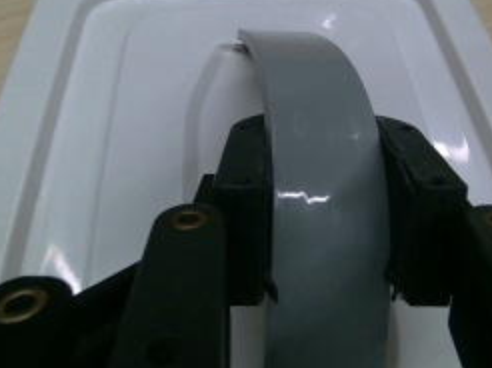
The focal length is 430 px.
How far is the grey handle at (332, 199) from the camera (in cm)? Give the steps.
Real size ≈ 2.3 cm
Opposite edges: (274, 204), (387, 195)
Apparent size = √((387 - 274)² + (204 - 195)²) = 113 px
Depth = focal length × real size / apparent size = 430 × 2.3 / 113 = 8.8 cm
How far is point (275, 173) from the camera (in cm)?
8.6
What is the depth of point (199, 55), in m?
0.168
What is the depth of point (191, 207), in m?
0.074
